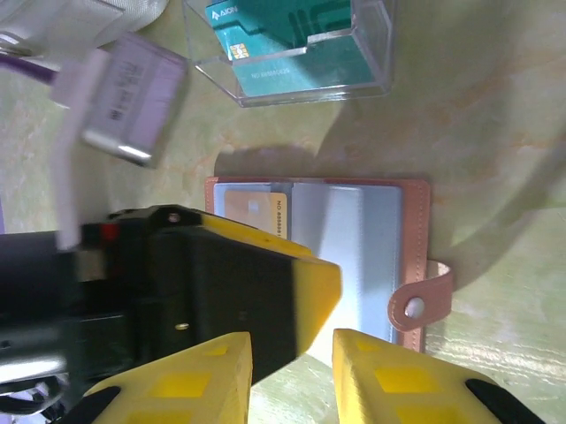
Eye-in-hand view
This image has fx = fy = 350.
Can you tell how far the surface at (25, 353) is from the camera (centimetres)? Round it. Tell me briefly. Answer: 11 centimeters or so.
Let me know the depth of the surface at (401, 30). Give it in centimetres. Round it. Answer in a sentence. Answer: The depth is 17 centimeters.
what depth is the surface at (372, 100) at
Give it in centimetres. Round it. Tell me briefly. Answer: Looks like 19 centimeters.
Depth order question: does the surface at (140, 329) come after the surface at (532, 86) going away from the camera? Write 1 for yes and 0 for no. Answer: 0
